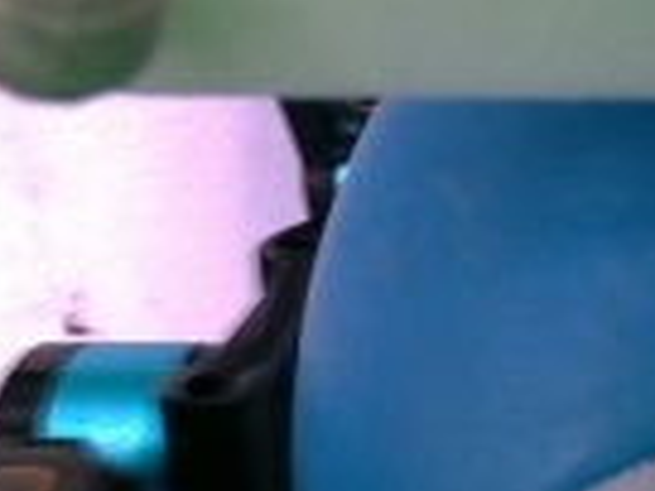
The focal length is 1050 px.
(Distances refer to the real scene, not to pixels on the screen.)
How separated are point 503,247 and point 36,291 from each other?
0.254 m

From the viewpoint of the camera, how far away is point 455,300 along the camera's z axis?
7.7 centimetres

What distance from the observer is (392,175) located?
0.274ft

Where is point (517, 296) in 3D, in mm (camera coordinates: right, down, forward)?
(14, 4, 74)

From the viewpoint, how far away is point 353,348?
3.30 inches

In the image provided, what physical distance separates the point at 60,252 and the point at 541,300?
9.82 inches

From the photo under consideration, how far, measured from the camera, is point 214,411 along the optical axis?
91 millimetres

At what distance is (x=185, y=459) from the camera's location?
0.304 feet

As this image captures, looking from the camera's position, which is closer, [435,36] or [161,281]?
[435,36]

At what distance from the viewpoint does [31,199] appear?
0.305 metres

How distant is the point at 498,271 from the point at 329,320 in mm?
17

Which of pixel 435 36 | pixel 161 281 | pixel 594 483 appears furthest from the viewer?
pixel 161 281

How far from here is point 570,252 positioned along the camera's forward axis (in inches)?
2.85

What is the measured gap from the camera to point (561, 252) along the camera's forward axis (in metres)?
0.073

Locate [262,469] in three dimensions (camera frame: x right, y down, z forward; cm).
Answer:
(-0.5, 1.9, 9.3)

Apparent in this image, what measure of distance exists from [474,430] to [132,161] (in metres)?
0.231

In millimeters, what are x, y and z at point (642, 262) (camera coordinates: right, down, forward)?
(22, 1, 70)

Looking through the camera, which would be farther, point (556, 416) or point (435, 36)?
point (556, 416)

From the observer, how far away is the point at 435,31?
4.5 centimetres

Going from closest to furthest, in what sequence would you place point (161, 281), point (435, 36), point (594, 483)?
point (435, 36)
point (594, 483)
point (161, 281)
